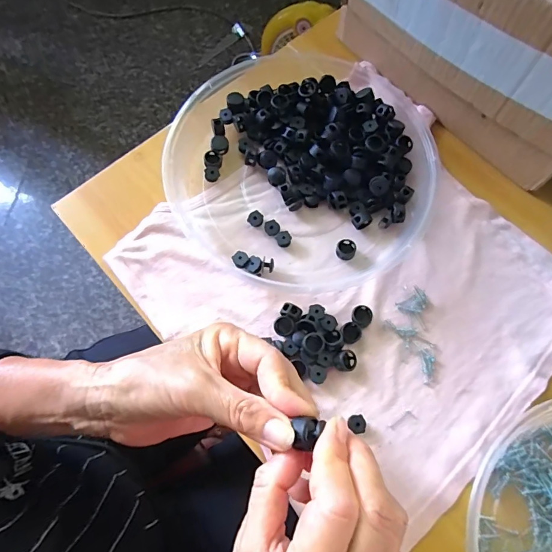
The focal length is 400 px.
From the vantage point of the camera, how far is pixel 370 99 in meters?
0.375

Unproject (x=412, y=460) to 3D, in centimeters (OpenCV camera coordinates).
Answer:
(10.5, 14.2, 30.6)

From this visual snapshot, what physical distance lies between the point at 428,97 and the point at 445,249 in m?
0.157

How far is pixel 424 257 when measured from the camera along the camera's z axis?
353 mm

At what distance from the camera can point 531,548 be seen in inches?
11.18

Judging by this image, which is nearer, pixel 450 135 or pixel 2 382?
pixel 2 382

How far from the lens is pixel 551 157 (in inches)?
13.13

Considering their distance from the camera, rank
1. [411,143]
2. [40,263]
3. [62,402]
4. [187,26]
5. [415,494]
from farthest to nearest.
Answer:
[187,26], [40,263], [411,143], [415,494], [62,402]

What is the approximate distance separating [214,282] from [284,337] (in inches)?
3.06

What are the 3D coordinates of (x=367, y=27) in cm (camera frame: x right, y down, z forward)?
(9.0, -24.6, 39.0)

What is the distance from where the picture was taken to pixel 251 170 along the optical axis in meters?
0.384

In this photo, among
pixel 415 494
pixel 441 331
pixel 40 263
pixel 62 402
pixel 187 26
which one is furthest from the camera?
pixel 187 26

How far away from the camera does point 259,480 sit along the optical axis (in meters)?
0.204

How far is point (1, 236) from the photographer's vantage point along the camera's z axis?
0.916m

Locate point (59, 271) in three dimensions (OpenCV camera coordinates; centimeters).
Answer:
(-47.6, -1.0, 89.4)

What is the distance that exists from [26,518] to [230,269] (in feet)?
0.748

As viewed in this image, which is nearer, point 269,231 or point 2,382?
point 2,382

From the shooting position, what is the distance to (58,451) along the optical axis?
34.2 cm

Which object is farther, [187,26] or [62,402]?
[187,26]

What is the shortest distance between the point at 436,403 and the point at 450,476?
0.053 metres

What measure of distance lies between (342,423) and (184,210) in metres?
0.247

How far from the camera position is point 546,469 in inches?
11.69

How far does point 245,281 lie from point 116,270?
11.1cm
